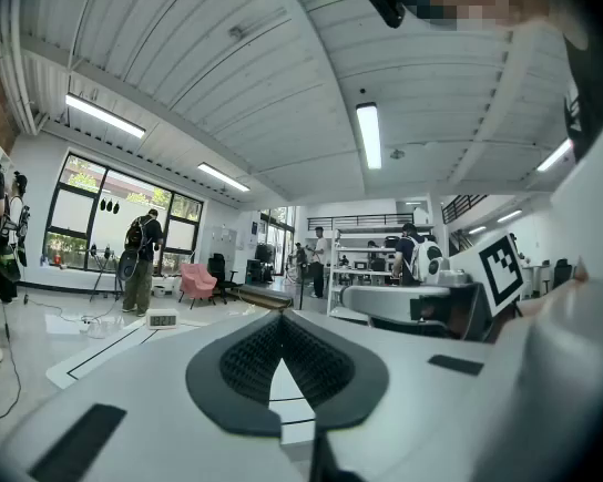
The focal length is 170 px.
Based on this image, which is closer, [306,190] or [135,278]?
[135,278]

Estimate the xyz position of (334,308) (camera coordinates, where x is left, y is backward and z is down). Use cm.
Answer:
(-67.6, -327.6, 137.1)

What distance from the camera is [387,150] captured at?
2.33m

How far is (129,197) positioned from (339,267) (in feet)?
15.50

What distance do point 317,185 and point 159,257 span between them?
13.389ft

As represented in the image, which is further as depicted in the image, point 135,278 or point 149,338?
point 135,278

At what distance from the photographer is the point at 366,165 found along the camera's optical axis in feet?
9.09

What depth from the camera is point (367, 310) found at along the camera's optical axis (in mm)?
150

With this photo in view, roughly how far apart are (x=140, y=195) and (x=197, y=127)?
2.27 metres

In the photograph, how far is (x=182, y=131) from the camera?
5.508 feet

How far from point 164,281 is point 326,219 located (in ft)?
14.37

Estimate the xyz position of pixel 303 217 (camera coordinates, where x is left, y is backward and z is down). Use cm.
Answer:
(-5.4, -493.9, -69.6)

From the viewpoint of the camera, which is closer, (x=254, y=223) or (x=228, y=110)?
(x=228, y=110)

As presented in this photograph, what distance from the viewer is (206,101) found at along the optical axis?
143.2cm

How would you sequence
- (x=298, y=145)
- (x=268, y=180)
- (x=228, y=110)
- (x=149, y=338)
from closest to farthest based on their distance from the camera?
(x=149, y=338), (x=228, y=110), (x=298, y=145), (x=268, y=180)

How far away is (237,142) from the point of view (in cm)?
228.1

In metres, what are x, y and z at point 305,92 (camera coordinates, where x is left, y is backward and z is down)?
(-0.085, -1.433, -1.602)

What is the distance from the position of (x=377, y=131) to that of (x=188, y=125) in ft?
8.11

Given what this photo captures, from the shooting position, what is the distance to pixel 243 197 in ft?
15.49

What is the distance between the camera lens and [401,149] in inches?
88.43

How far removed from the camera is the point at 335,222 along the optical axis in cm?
464.4

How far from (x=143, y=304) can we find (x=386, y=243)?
4327mm

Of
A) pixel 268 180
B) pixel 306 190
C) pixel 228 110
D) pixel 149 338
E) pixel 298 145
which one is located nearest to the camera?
pixel 149 338
